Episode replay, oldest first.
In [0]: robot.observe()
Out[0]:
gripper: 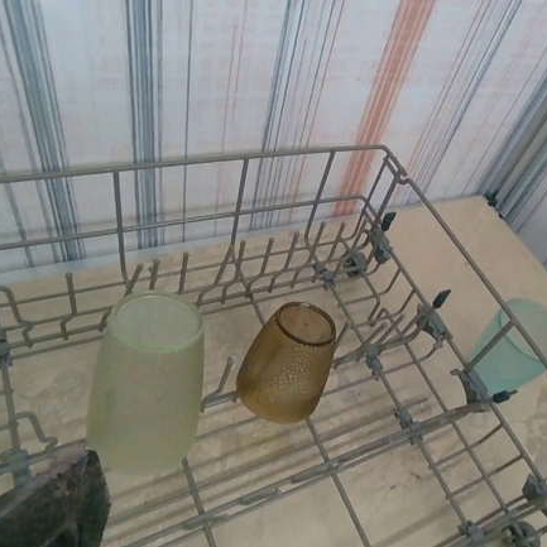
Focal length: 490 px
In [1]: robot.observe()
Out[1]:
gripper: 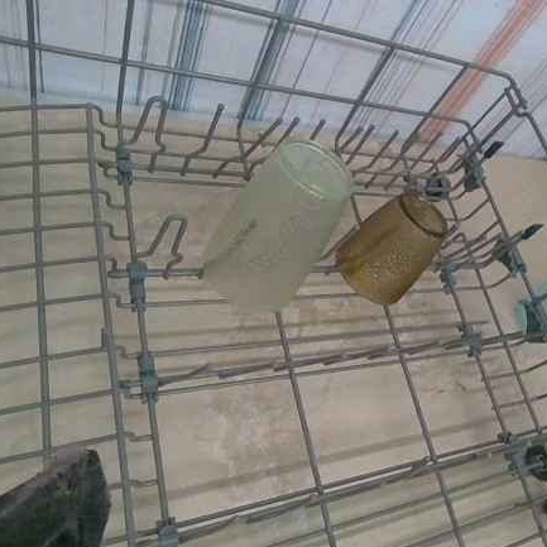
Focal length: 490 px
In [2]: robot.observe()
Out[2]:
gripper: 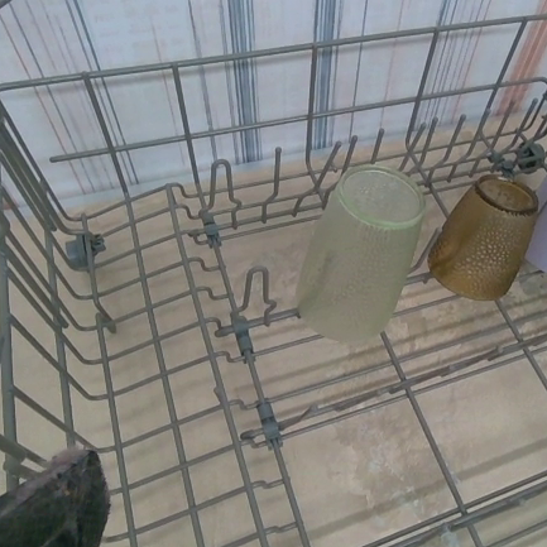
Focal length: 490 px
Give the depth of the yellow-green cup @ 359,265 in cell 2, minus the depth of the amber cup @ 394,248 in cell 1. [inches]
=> -3 inches
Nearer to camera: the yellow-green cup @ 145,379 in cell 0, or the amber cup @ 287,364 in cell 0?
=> The yellow-green cup
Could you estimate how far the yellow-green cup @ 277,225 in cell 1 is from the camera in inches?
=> About 13 inches
